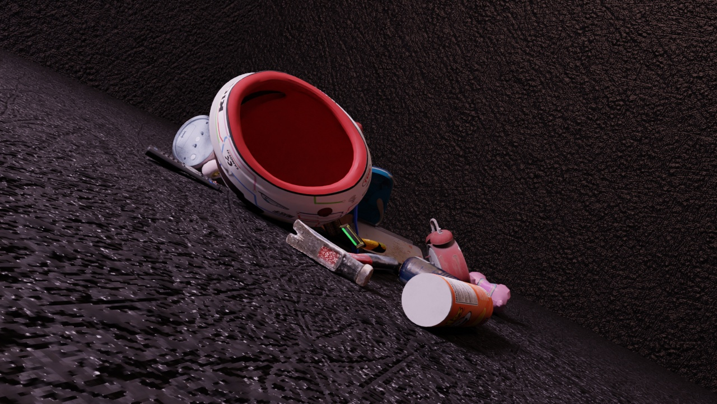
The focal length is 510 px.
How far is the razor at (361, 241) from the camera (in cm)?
81.3
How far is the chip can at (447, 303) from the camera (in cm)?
68.7
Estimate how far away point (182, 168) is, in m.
0.920
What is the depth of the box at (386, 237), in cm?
115.0
